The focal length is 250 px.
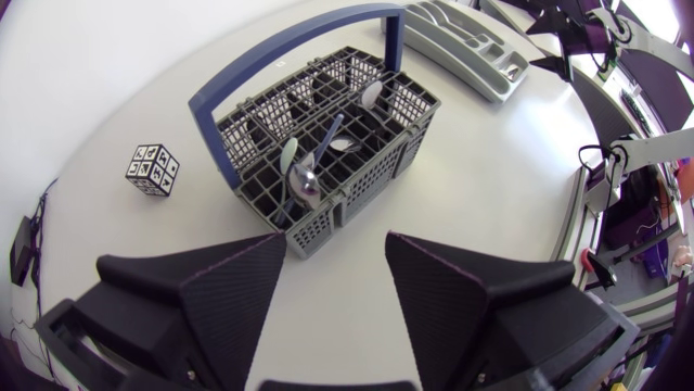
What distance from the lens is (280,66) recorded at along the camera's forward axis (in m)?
0.463

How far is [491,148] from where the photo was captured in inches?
14.18

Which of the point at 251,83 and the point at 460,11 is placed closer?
the point at 251,83

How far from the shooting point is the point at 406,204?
316 mm

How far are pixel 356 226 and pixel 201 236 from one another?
0.212 meters

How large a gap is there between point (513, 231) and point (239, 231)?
0.390m

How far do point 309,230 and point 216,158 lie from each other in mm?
106

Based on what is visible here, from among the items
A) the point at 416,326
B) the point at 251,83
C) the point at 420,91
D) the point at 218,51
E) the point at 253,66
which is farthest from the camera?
the point at 218,51

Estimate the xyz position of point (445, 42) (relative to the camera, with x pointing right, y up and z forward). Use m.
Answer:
(0.253, 0.314, 0.474)

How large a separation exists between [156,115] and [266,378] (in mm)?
523

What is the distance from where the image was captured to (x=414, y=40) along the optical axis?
18.22 inches

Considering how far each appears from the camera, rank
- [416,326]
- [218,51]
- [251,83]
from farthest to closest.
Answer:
[218,51], [251,83], [416,326]

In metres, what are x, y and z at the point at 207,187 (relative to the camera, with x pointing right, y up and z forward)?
(-0.193, -0.015, 0.333)

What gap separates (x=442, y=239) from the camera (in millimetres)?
291

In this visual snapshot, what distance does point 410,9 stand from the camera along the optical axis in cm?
52.8

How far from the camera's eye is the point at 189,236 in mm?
295

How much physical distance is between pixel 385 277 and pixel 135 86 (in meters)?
0.721

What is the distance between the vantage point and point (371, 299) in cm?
26.0

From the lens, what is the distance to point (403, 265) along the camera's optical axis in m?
0.091

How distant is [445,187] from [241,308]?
32.1 cm

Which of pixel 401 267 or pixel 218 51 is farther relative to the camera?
pixel 218 51

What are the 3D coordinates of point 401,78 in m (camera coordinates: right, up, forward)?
(0.076, 0.115, 0.265)
